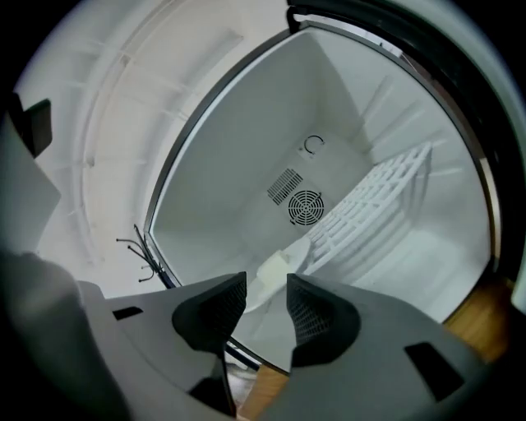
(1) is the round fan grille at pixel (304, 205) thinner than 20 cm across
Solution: Yes.
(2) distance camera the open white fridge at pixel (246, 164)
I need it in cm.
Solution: That's 24 cm.
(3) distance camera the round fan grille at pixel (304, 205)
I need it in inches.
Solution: About 12 in.
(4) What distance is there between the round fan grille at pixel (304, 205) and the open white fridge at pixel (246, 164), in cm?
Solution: It's about 16 cm.
